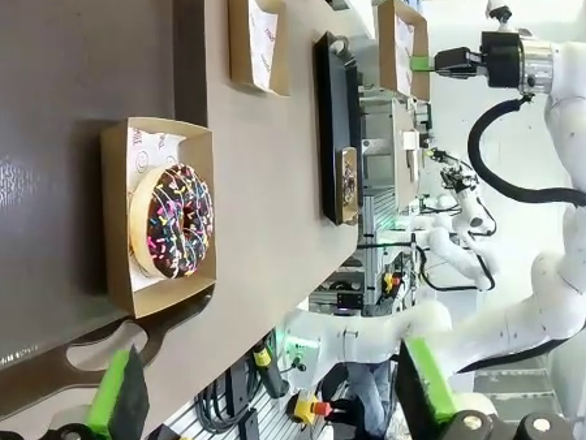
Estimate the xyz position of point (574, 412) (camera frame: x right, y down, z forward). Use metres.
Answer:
(2.799, 1.913, 3.816)

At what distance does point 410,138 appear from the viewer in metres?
2.995

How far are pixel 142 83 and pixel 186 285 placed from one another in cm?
17.9

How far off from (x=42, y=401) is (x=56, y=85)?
21.4 cm

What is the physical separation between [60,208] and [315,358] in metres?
0.926

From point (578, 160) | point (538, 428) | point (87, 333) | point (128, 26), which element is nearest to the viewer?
point (538, 428)

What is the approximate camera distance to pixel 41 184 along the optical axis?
27.7cm

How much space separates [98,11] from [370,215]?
2496mm

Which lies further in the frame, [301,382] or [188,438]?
[301,382]

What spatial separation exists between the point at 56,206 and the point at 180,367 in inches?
8.63

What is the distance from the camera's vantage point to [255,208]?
0.611 m

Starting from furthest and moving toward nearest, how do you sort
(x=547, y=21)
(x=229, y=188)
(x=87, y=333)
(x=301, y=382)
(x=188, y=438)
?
1. (x=547, y=21)
2. (x=301, y=382)
3. (x=188, y=438)
4. (x=229, y=188)
5. (x=87, y=333)

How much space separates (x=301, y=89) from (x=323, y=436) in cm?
99.9

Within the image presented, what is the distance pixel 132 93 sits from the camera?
0.364 meters

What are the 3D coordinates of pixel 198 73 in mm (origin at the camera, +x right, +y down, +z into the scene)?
(-88, -137, 421)

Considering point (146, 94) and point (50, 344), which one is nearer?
point (50, 344)

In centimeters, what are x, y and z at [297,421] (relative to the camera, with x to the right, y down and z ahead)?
(1.7, 55.5, 122.2)

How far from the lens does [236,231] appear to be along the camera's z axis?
556 mm

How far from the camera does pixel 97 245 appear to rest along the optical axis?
1.082ft

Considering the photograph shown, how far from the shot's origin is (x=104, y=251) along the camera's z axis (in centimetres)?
33.7

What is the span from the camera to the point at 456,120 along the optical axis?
454.0 cm

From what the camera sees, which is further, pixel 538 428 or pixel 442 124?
pixel 442 124

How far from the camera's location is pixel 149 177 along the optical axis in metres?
0.348
